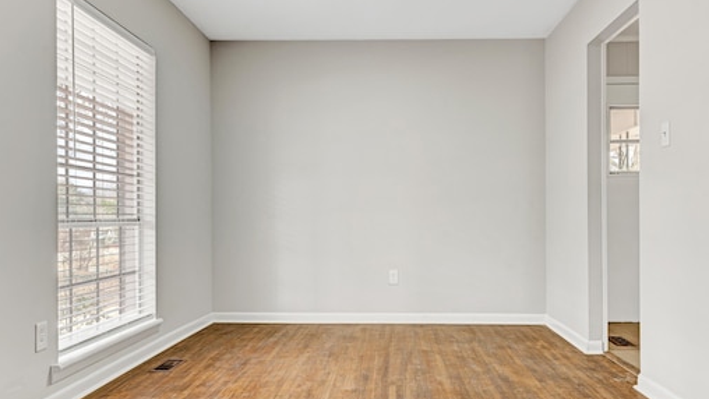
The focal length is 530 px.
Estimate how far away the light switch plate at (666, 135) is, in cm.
256.9
